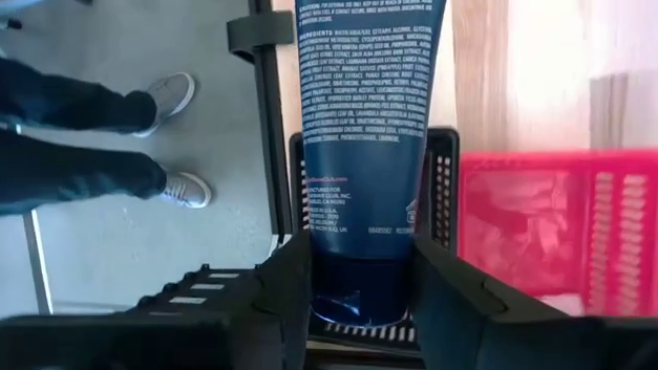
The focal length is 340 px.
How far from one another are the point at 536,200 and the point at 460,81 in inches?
4.20

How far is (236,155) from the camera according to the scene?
121.6cm

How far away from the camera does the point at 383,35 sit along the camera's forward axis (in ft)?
0.288

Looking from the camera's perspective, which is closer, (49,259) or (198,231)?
(198,231)

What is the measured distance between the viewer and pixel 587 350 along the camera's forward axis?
0.039 metres

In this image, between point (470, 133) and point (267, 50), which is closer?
point (470, 133)

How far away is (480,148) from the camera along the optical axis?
0.261m

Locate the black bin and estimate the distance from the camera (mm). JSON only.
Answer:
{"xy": [441, 175], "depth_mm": 221}

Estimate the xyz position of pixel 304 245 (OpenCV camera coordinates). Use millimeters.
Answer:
(-7, 16, 92)

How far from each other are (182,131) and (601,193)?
1.270 m

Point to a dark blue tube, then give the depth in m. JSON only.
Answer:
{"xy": [369, 112], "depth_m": 0.088}

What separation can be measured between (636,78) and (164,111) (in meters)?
1.275

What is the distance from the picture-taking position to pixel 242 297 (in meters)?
0.064

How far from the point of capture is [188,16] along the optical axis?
3.877 feet

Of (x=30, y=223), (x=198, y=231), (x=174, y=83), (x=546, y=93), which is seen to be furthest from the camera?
(x=30, y=223)

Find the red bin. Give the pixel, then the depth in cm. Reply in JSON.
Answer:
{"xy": [558, 227], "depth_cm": 25.3}

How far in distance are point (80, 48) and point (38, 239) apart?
855 mm

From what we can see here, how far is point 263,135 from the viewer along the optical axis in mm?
300

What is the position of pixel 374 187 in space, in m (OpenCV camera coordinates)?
(0.012, 0.001, 0.089)

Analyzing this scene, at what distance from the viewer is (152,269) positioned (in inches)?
53.86
